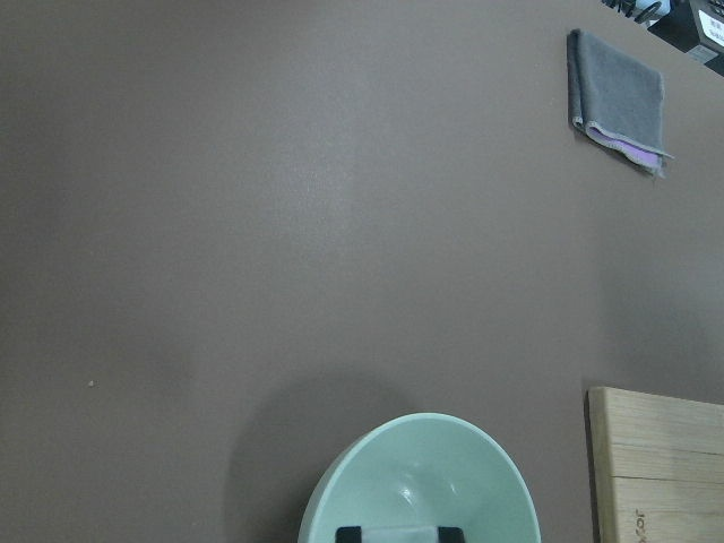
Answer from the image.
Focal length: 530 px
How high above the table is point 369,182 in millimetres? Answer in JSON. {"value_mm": 0}
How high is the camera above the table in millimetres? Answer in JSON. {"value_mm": 290}
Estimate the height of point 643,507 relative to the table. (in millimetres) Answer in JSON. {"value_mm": 17}
